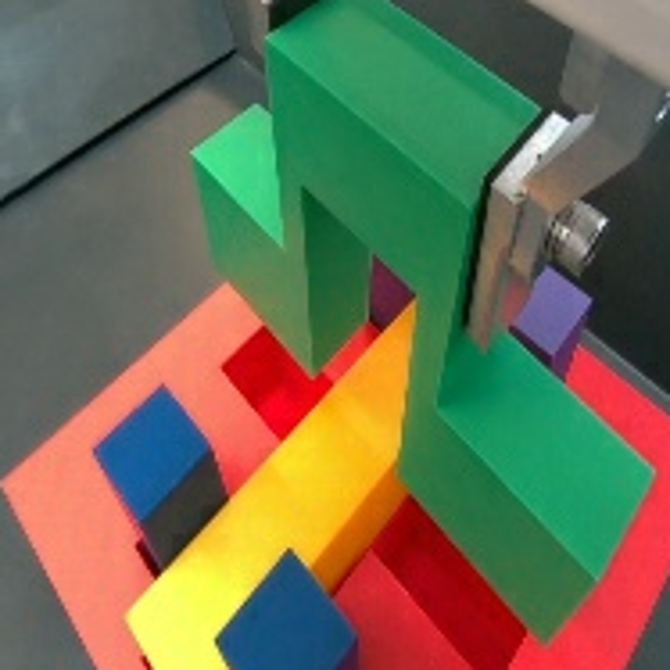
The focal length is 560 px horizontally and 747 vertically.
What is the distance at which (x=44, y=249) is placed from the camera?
0.402m

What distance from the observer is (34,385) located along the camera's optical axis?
1.133 feet

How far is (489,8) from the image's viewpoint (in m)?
0.331

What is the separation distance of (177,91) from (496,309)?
1.442ft

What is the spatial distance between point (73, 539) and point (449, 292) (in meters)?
0.192

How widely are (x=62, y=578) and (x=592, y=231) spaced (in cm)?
22.2

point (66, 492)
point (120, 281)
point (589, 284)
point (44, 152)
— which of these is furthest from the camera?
point (44, 152)

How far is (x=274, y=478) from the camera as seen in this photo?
0.217 m

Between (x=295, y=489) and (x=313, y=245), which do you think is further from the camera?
(x=295, y=489)

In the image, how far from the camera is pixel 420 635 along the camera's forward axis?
21.2 centimetres

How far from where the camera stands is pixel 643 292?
30.8 cm

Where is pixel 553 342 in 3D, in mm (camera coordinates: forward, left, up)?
(207, -83, -2)

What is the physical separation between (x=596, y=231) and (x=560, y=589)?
0.074 m

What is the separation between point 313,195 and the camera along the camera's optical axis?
15.0 centimetres

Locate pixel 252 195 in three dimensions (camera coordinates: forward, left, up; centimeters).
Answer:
(18.8, 2.7, 3.5)

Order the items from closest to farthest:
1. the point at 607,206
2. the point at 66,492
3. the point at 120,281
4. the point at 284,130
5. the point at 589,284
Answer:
1. the point at 284,130
2. the point at 66,492
3. the point at 607,206
4. the point at 589,284
5. the point at 120,281

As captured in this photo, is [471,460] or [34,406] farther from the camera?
[34,406]

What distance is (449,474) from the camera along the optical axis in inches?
6.30

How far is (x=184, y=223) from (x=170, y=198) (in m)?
0.025

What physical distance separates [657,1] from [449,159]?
0.169ft

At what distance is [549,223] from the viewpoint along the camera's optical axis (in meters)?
0.104

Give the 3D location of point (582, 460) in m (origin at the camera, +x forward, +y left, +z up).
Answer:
(0.142, -0.064, -0.024)

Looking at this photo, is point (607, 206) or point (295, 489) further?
point (607, 206)
